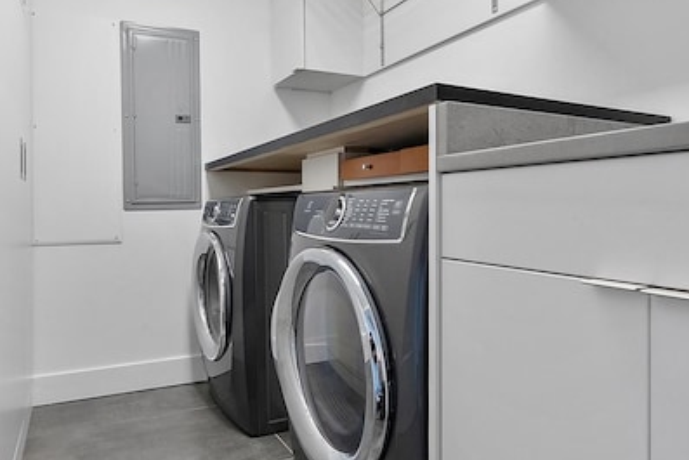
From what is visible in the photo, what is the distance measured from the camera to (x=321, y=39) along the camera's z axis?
2.55 m

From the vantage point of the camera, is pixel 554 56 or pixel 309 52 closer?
pixel 554 56

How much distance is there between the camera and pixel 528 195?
807 mm

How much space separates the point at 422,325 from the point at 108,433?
166 cm

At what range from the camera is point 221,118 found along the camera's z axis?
2730 millimetres

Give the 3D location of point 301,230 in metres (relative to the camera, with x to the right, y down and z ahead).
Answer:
(-0.13, 0.00, 1.37)

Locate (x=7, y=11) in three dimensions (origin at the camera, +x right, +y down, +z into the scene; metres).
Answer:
(-1.04, -0.67, 1.37)

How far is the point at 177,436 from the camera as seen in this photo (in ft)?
6.50

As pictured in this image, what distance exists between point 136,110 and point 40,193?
25.3 inches

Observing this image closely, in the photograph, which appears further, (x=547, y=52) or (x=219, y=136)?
(x=219, y=136)

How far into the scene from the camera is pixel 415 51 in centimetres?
227

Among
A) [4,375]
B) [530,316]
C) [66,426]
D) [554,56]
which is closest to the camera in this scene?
[530,316]

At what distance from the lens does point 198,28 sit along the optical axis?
2.64 meters

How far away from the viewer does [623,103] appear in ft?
4.93

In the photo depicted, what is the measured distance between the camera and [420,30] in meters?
2.23

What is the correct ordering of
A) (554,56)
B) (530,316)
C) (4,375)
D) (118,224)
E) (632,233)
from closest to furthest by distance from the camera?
(632,233)
(530,316)
(4,375)
(554,56)
(118,224)

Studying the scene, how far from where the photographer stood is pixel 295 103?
2.96 m

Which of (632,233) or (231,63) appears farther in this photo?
(231,63)

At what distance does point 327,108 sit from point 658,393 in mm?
2675

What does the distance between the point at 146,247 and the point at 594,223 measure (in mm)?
2331

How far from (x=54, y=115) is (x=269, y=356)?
1.62 meters

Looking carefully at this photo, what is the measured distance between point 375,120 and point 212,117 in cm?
179

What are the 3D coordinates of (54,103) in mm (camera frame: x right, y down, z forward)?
(-1471, -643, 2294)
